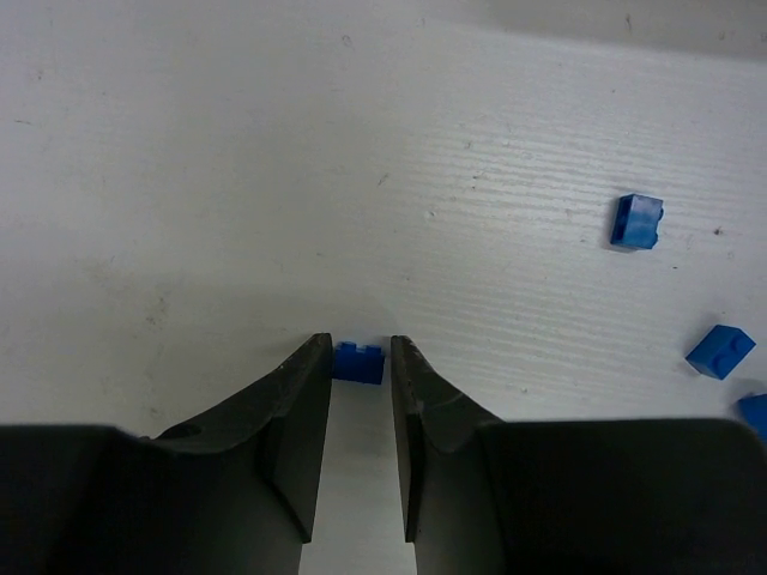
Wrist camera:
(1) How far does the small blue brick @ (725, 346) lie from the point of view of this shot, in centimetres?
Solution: 14.4 centimetres
